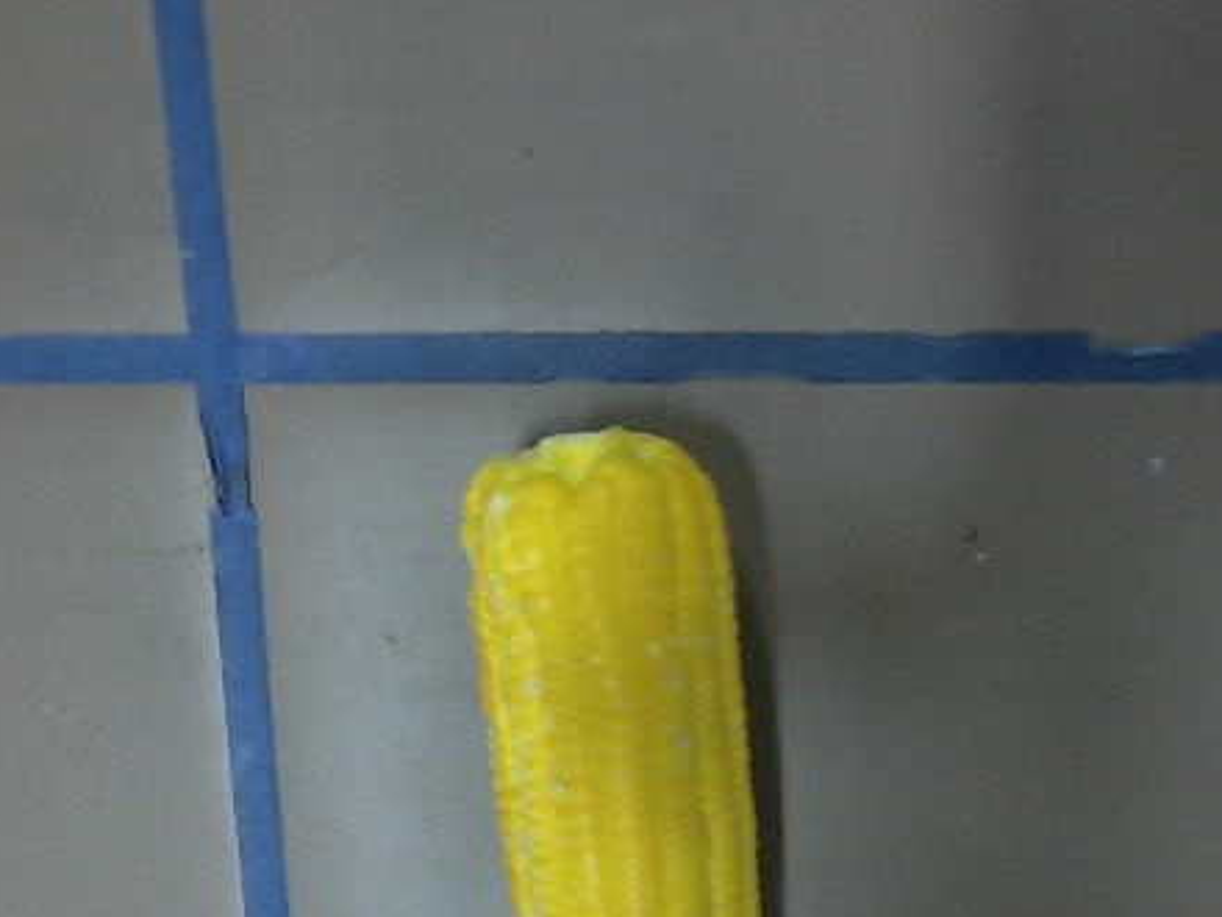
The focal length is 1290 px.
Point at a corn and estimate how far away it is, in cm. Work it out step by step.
Location: (606, 629)
Endpoints: (512, 883), (754, 852)
Span in the image = sqrt((754 - 512)^2 + (883 - 852)^2) = 244 px
Real span ≈ 4.7 cm
Distance from the camera = focal length * real span / span in the image = 1290 * 4.7 / 244 = 24.8 cm
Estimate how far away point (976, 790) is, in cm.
27.9
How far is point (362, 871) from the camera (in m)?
0.28
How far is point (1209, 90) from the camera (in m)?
0.25
